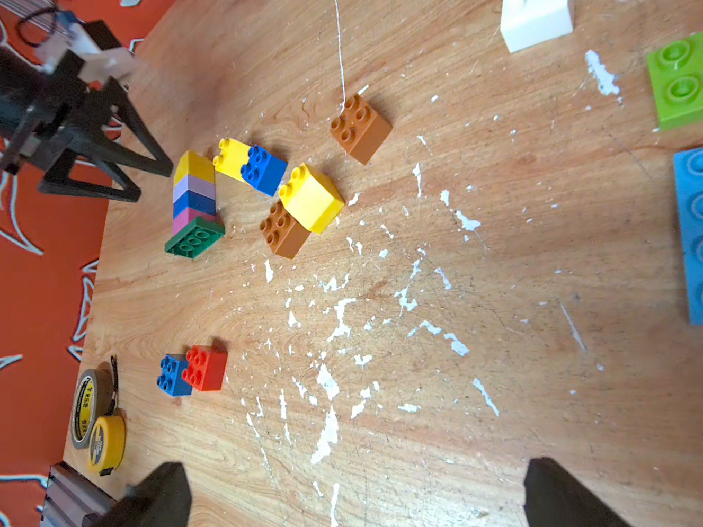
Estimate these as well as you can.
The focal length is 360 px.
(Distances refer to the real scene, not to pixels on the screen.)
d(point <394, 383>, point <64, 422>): 667 mm
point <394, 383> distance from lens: 213 mm
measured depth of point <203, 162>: 411 mm
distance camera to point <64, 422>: 600 mm
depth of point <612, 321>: 152 mm
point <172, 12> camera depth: 635 mm
